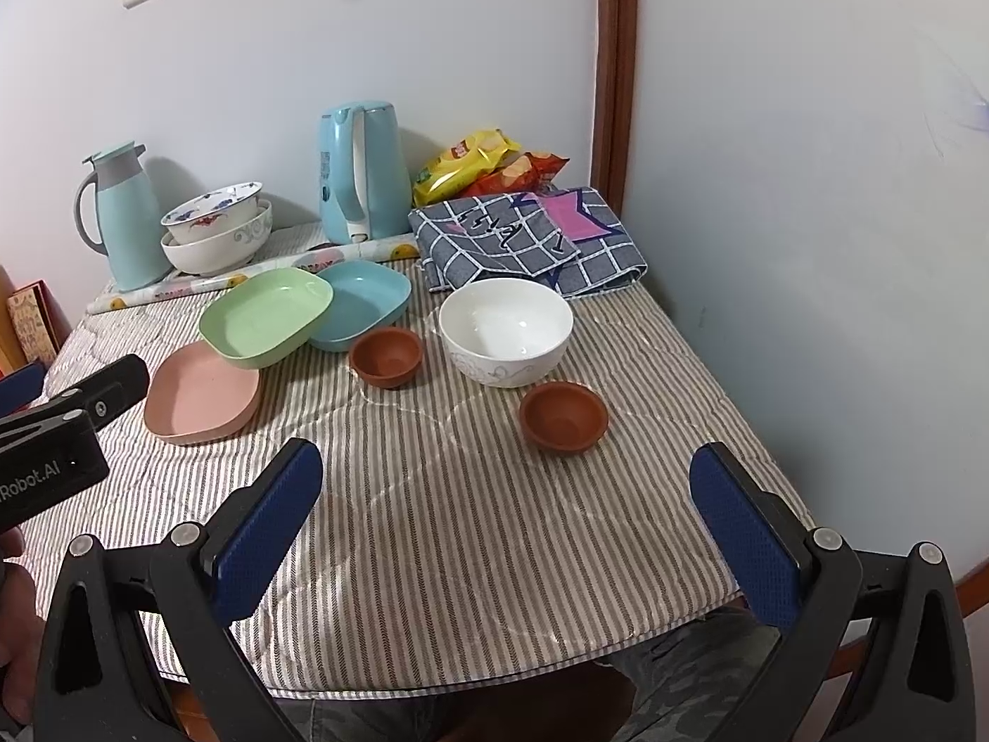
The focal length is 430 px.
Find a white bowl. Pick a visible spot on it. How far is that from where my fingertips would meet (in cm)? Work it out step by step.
Where the fingertips would meet: at (510, 437), depth: about 12.9 cm
White bowl: at (503, 330), depth: about 43.7 cm
Ahead = object depth - fingertip depth = 43.7 - 12.9 = 30.8 cm
Right of the fingertips: about -0.4 cm
Down from the fingertips: about -2.5 cm
Total distance = sqrt(ahead^2 + right^2 + down^2) = sqrt(30.8^2 + (-0.4)^2 + (-2.5)^2) = 30.9 cm
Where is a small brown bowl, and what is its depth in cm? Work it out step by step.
Position in the image: (562, 416)
Edge pixels: (519, 408), (607, 425)
Apparent span = sqrt((607 - 519)^2 + (425 - 408)^2) = 90 px
Actual span: about 7.3 cm
Depth = focal length * actual span / apparent span = 430 * 7.3 / 90 = 34.9 cm
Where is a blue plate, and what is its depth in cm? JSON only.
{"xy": [371, 295], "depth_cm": 50.8}
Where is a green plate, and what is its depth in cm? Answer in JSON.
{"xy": [265, 317], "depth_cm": 42.6}
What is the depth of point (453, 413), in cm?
37.7
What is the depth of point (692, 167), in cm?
56.3
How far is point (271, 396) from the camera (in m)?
0.383
